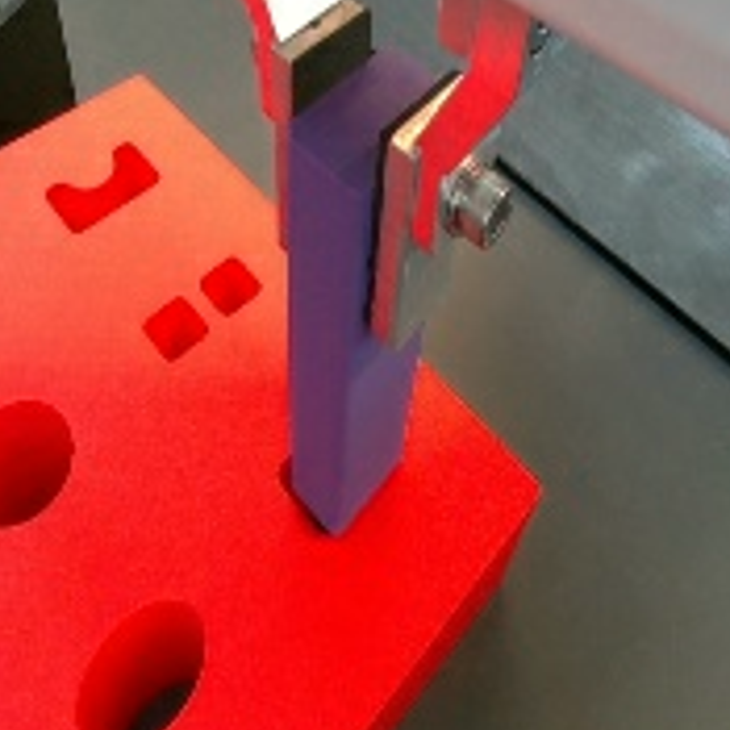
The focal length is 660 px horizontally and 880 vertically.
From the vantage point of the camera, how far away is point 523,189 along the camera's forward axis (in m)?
0.368

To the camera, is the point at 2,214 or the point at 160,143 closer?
the point at 2,214

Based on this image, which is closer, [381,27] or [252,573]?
[252,573]

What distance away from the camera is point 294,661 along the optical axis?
0.177 meters

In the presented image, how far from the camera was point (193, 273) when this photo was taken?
0.243m

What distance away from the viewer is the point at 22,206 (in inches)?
9.83

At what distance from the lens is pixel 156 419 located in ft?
0.685

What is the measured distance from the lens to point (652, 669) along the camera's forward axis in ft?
0.794

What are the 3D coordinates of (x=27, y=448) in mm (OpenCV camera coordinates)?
(-116, 22, 216)

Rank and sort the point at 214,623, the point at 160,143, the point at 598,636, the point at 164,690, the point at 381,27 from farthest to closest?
1. the point at 381,27
2. the point at 160,143
3. the point at 598,636
4. the point at 164,690
5. the point at 214,623

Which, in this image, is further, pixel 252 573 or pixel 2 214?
pixel 2 214

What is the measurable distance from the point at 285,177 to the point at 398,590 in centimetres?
10.0

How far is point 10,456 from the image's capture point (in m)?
0.213

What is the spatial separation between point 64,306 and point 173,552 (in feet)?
0.284

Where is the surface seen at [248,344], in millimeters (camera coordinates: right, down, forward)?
(-41, -5, 229)

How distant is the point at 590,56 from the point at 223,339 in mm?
240

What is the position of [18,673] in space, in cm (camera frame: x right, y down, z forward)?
(-9.2, 6.2, 16.4)

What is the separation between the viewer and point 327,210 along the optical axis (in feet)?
0.427

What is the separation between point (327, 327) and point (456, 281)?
0.189 metres

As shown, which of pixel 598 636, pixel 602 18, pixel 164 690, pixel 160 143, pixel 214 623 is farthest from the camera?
pixel 160 143

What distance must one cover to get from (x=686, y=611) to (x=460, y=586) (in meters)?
0.114

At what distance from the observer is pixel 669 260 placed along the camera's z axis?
0.332 meters

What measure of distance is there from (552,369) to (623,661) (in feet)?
0.337
